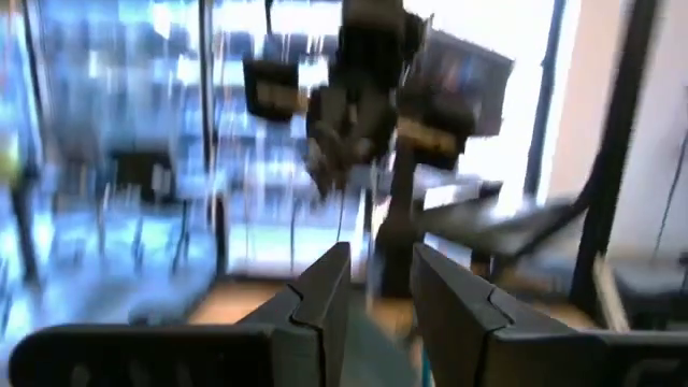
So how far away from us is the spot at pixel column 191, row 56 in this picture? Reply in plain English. In this image, the depth of the spot at pixel column 191, row 56 is roughly 10.3 ft.
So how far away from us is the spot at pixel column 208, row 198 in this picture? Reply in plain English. In this image, the depth of the spot at pixel column 208, row 198 is roughly 6.0 ft.
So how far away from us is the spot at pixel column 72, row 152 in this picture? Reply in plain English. In this image, the depth of the spot at pixel column 72, row 152 is roughly 7.3 ft.
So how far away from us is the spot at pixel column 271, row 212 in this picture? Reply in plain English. In this image, the depth of the spot at pixel column 271, row 212 is roughly 11.5 ft.
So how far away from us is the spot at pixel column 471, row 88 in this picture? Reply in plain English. In this image, the depth of the spot at pixel column 471, row 88 is roughly 3.9 ft.
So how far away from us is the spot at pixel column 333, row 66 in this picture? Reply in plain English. In this image, the depth of the spot at pixel column 333, row 66 is roughly 1.0 ft.
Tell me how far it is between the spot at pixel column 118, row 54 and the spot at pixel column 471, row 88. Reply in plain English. Measured point to point, the spot at pixel column 118, row 54 and the spot at pixel column 471, row 88 are 10.9 ft apart.
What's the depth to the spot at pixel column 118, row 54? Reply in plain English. From where the picture was taken, the spot at pixel column 118, row 54 is about 10.3 ft away.
